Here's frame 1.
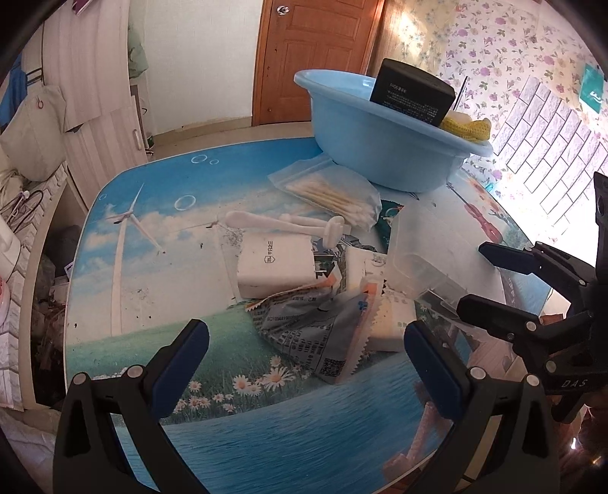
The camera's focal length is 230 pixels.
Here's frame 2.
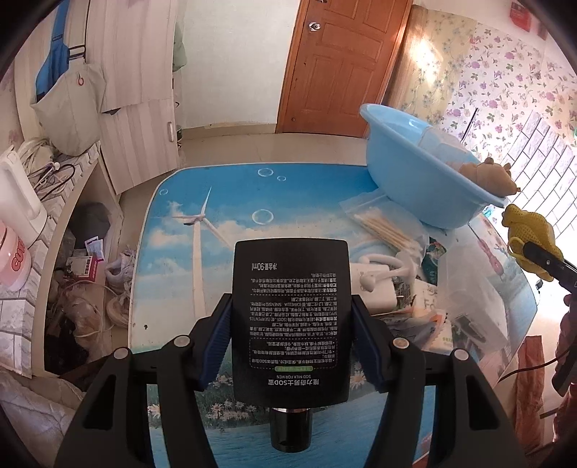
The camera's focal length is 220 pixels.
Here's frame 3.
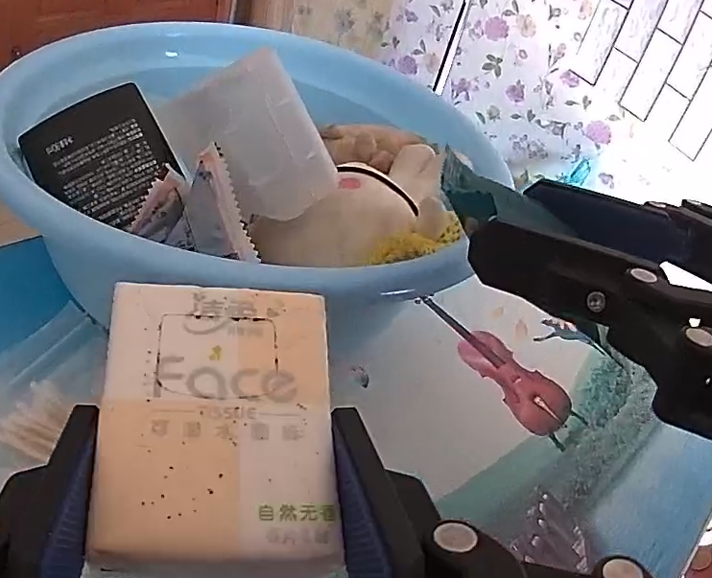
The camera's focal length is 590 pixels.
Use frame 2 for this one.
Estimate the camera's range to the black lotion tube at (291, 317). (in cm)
10.0 centimetres from the camera.
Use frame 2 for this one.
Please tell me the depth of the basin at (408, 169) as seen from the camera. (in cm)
About 20.9 centimetres from the camera.
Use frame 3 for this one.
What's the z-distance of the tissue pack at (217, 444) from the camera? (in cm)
About 10.3 centimetres from the camera.
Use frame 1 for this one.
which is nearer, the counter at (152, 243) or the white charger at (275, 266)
It's the white charger.
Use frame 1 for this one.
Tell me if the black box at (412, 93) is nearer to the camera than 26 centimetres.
yes
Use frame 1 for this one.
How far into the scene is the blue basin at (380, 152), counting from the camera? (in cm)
Its depth is about 19.5 centimetres.
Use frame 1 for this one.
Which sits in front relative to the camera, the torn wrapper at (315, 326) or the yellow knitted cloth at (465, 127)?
The torn wrapper, I think.
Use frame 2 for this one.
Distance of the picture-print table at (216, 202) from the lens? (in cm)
22.2 centimetres or so.
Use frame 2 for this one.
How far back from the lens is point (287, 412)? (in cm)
About 8.7 centimetres.
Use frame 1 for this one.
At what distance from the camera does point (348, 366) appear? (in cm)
Roughly 11.1 centimetres from the viewpoint.
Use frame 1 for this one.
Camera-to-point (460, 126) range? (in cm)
Around 15.5 centimetres.
